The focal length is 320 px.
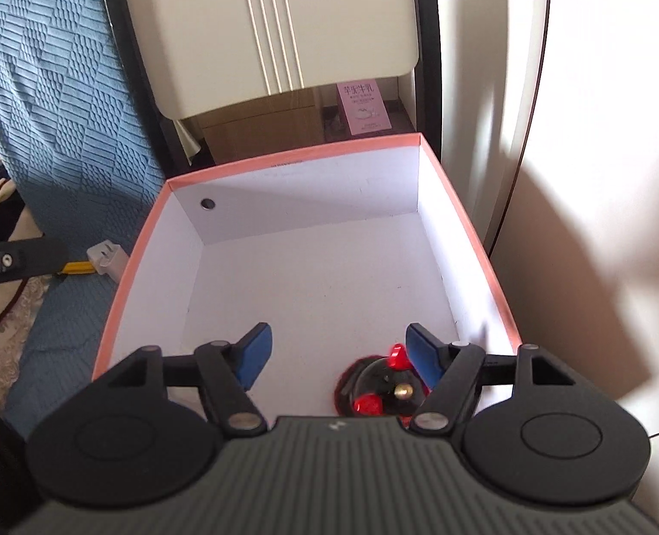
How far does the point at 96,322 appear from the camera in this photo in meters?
0.373

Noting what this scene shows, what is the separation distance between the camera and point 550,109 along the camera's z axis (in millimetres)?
252

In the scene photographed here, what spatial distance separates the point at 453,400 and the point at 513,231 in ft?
1.399

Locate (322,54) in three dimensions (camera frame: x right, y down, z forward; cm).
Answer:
(-0.8, -22.0, 27.7)

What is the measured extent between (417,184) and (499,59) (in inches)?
8.48

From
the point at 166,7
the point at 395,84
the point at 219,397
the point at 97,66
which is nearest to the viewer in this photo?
the point at 219,397

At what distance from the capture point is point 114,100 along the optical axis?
0.279 m

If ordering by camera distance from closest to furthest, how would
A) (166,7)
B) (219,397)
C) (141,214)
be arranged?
(219,397) → (166,7) → (141,214)

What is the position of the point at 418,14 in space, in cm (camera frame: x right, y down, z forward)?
(9.0, -25.9, 24.2)

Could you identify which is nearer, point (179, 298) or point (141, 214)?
point (179, 298)

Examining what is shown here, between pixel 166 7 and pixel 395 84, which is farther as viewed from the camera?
pixel 395 84

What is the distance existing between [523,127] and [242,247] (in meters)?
0.398

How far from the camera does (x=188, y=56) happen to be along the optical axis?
0.261 metres

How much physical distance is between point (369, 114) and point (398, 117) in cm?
15.7

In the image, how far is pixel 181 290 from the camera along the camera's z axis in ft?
1.159

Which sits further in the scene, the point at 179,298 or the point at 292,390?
the point at 179,298

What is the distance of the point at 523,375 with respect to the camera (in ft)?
0.228

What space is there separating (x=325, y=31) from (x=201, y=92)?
14.9cm

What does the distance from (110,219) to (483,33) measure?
642 millimetres

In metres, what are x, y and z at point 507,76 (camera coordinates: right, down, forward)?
(0.227, -0.242, 0.305)

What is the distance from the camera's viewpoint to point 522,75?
273mm

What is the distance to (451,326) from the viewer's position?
0.300 metres

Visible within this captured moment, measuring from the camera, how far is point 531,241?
360 millimetres
